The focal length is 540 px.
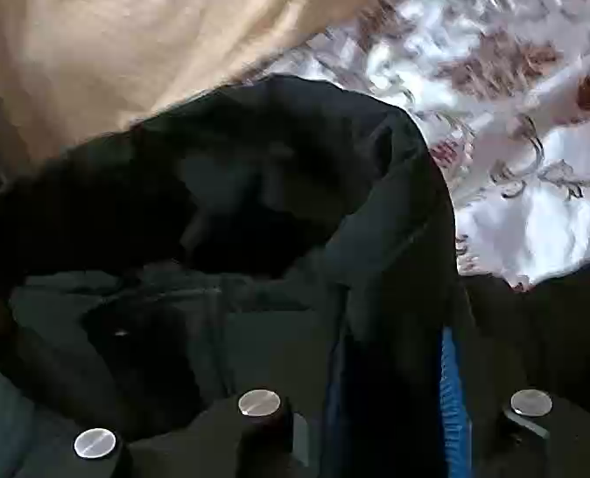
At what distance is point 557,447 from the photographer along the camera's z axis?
67mm

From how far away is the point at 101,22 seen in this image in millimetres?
936

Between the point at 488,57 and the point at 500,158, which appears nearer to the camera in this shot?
the point at 500,158

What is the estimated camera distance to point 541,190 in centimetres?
35.5

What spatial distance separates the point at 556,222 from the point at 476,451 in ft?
0.970

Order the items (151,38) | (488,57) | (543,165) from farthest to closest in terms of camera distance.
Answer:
1. (151,38)
2. (488,57)
3. (543,165)

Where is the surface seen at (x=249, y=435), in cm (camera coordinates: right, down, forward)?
(-0.8, 3.0, 7.8)

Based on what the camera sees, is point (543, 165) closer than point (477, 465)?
No

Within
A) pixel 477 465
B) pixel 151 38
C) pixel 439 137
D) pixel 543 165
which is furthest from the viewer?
pixel 151 38

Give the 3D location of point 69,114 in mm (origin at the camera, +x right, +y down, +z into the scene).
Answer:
(-477, -242, 1035)

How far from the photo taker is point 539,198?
1.146ft

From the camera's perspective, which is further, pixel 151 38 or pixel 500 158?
pixel 151 38

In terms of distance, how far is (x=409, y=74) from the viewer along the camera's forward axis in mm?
645

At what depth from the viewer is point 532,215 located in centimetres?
34.0

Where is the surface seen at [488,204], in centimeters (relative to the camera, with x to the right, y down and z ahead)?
(13.8, -2.3, 36.9)

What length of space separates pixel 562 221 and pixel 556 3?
1.644ft

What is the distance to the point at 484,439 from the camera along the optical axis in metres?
0.073

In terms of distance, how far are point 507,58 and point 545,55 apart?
0.048m

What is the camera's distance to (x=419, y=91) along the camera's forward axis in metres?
0.571

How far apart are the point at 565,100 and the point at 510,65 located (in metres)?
0.163

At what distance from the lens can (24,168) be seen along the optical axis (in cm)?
122.1

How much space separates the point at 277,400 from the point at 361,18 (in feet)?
2.813

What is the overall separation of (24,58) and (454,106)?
94.3cm
